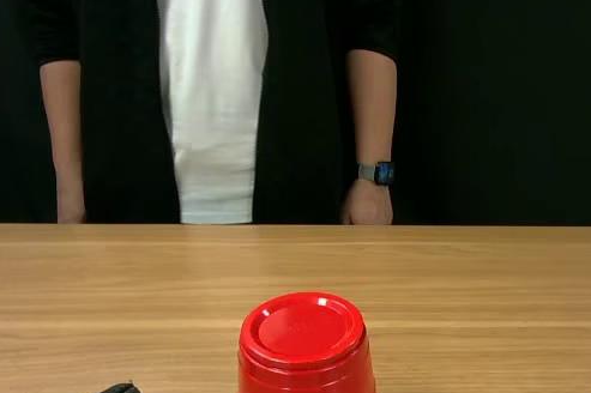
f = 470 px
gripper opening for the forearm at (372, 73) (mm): 62
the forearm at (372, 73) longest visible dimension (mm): 157
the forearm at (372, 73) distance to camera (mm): 662
